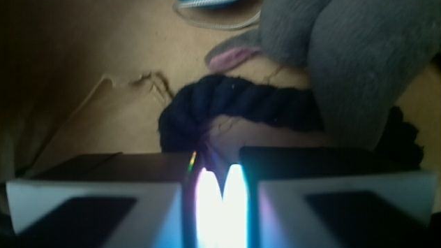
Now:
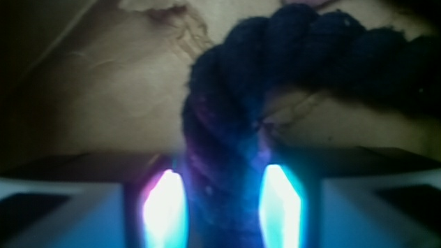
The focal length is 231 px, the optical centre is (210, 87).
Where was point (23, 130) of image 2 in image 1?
[70, 141]
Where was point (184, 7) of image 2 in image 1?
[154, 71]
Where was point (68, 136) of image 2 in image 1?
[97, 143]
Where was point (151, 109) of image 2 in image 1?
[141, 127]
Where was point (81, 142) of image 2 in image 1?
[104, 146]
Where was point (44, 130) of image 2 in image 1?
[83, 141]
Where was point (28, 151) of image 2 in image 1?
[74, 152]
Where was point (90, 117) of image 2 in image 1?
[108, 133]
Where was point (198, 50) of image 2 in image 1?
[164, 94]
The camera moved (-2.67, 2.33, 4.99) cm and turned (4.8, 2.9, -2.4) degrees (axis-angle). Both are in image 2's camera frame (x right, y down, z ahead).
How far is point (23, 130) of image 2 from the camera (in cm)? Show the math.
Same point in image 1: (70, 141)
Lens distortion: too large to triangulate
Depth by eye ≈ 6.9 cm
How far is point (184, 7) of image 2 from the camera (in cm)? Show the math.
Same point in image 1: (154, 71)
Lens distortion: small
With the camera's turn undone = (154, 71) rotated by (-4.8, -2.9, 2.4) degrees = (142, 88)
Shift in y = 88 - 7 = 81 px
Pixels from centre = 88 - 87 = 1 px
Depth = (focal length · move down - pixels from centre · move ahead) / shift = (231 · 2.33 - 1 · 4.99) / 81 = (538.23 - 4.99) / 81 = 533.24 / 81 = 6.6 cm
